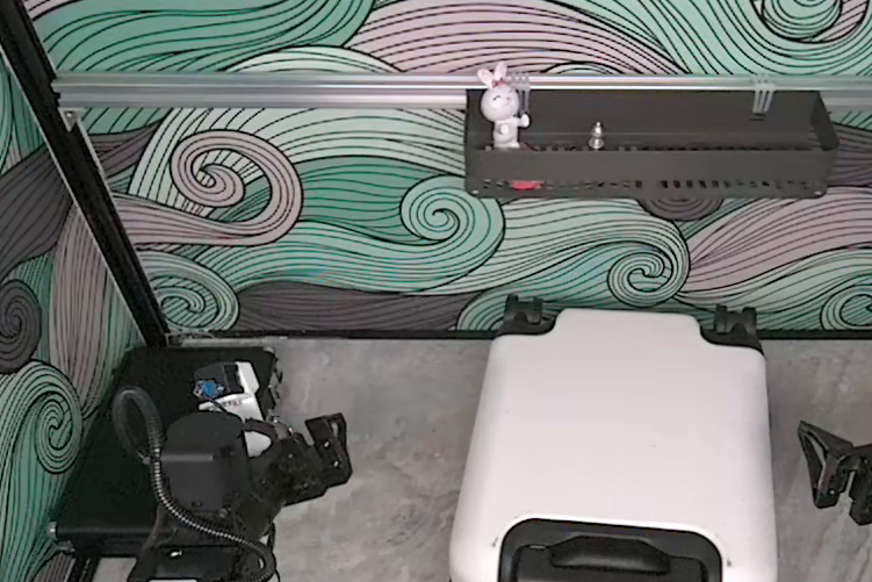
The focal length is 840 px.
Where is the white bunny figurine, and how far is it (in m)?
(499, 101), 0.894 m
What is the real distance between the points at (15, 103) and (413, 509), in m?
0.643
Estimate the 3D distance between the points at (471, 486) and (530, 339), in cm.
19.6
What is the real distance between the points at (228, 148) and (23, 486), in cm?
46.6
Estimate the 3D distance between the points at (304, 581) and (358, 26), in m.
0.630
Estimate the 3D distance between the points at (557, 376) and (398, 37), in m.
0.422
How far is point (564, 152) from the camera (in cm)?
96.9
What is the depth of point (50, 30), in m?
0.934
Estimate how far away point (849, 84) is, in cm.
97.2
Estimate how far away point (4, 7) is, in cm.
88.5
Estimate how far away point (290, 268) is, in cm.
115.3
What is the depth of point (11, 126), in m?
0.935
